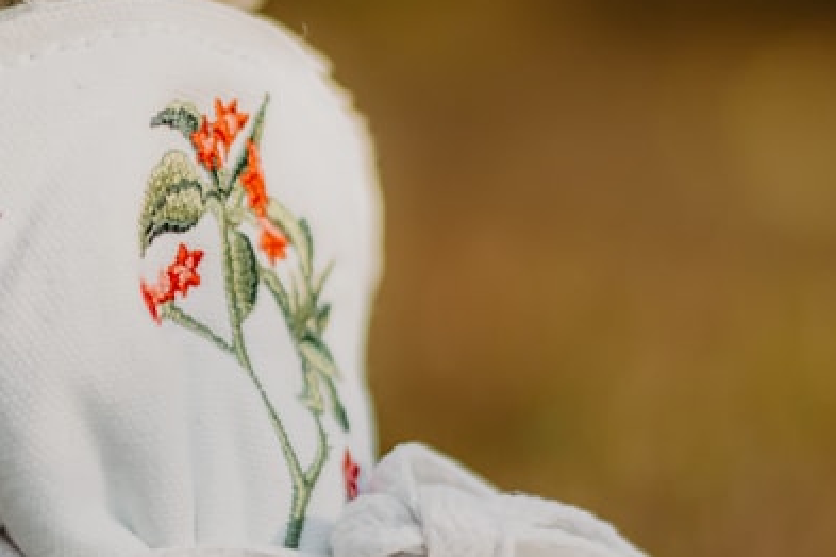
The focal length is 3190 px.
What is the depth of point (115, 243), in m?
0.458
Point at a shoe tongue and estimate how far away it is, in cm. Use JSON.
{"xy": [107, 273], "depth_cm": 45.6}
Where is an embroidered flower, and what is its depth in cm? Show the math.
Position in the image: (247, 277)
Endpoints: (179, 103), (303, 532)
Apparent span = √((303 − 179)² + (532 − 103)²) = 447 px
Physical span ≈ 6.6 cm
Distance from the camera = focal length × physical span / apparent span = 3190 × 6.6 / 447 = 47.1 cm
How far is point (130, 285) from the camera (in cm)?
45.7
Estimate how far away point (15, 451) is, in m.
0.450
